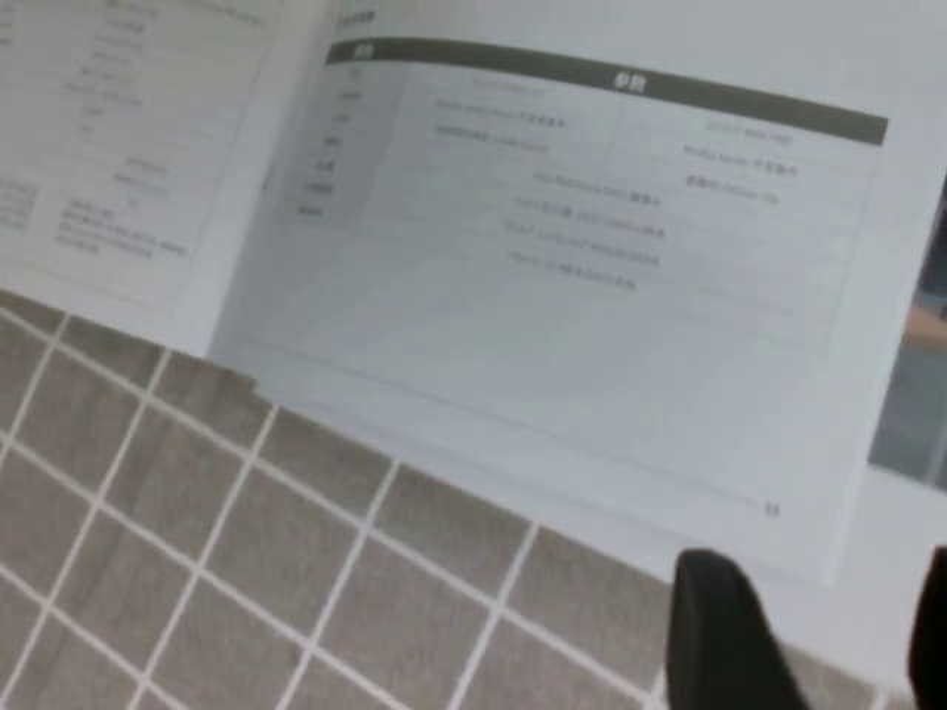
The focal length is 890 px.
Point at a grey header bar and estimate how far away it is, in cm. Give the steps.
Pixel: (570, 70)
Edges: (336, 43), (886, 125)
Size in pixels = √((886 − 336)² + (125 − 43)²) = 556 px
True size ≈ 17.1 cm
Distance = focal length × true size / size in pixels = 890 × 17.1 / 556 = 27.4 cm
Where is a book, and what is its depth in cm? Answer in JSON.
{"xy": [589, 250], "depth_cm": 24.6}
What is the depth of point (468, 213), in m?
0.258
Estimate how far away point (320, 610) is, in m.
0.282
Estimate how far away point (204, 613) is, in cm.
29.6
